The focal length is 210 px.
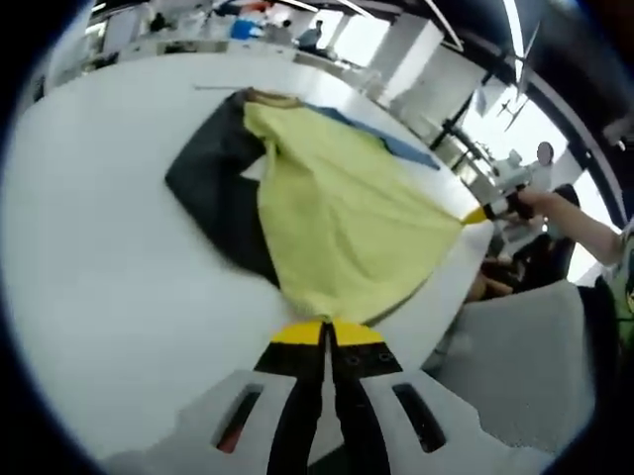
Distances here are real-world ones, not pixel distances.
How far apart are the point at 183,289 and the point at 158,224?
0.061 meters

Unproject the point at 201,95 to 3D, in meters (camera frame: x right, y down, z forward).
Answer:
(-0.232, -0.258, 0.281)

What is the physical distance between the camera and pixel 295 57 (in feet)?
6.096

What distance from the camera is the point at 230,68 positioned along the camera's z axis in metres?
0.442

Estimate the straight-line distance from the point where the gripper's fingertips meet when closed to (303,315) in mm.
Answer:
25

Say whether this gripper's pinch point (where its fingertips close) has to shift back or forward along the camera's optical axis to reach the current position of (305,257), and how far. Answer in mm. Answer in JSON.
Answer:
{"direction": "forward", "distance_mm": 41}

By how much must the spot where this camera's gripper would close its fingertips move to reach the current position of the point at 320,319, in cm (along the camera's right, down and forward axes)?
(-0.1, 1.0, 1.5)

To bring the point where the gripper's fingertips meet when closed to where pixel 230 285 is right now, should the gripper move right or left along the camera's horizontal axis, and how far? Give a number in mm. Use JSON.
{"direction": "left", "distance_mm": 64}

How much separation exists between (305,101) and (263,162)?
30.9 centimetres

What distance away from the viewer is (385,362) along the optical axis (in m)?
0.069

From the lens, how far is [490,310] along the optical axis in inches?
7.58

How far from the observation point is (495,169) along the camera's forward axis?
30.6 centimetres

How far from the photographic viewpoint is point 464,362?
0.161 meters

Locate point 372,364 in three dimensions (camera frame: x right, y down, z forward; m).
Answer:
(0.018, 0.051, 0.068)

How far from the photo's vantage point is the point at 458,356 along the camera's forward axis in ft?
0.568

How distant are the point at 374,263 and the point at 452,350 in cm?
14.9

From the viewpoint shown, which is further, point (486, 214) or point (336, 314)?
point (486, 214)

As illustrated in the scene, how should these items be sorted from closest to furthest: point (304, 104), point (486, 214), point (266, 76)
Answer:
point (486, 214) → point (304, 104) → point (266, 76)

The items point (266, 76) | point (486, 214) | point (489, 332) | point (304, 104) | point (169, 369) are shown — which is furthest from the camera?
point (266, 76)

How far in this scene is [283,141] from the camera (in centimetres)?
23.2

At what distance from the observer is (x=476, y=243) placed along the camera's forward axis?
1.189 ft

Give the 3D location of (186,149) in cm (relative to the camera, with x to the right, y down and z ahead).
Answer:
(-15.0, -9.0, 17.9)

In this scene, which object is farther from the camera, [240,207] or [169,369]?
[240,207]

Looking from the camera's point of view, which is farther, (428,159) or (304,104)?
(428,159)

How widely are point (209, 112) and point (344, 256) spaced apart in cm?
29.7

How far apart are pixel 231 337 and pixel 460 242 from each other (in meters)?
0.370

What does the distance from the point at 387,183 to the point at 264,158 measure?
0.189m
